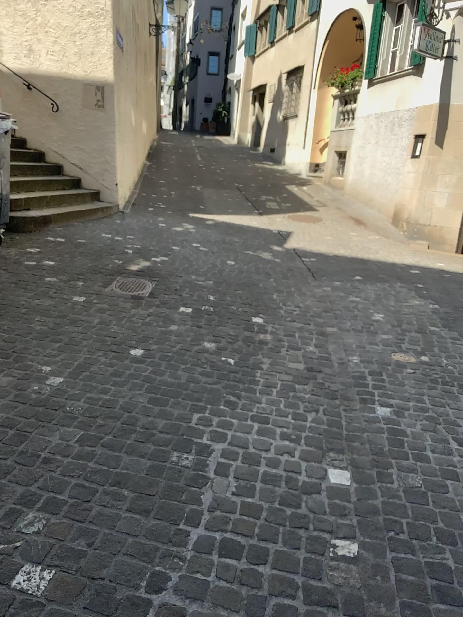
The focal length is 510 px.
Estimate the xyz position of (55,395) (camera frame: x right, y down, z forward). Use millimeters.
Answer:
(-904, 453, 2629)

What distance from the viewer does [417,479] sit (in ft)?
7.50

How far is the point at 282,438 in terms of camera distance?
8.18ft

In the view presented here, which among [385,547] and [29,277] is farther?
[29,277]

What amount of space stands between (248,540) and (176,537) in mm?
258

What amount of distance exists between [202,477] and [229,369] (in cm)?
109

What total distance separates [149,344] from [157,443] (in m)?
1.12

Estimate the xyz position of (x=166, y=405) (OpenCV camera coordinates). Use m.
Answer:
(-0.34, 0.51, 2.67)

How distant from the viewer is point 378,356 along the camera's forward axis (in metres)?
3.64

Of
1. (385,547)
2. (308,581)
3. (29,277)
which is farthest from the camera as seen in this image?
(29,277)

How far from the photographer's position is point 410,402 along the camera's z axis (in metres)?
2.99

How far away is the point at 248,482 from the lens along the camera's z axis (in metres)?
2.15

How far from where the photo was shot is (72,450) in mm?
2213

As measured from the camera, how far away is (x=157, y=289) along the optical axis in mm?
4562

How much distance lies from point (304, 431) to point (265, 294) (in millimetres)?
2391

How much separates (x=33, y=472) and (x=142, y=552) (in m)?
0.61

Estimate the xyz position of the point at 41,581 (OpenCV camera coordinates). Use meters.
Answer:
(-0.59, 0.85, 1.59)

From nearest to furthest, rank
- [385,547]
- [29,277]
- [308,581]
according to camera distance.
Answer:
[308,581], [385,547], [29,277]

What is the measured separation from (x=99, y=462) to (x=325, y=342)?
6.98 feet

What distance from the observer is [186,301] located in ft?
14.2

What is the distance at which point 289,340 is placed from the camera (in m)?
3.80

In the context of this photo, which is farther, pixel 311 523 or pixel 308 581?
pixel 311 523
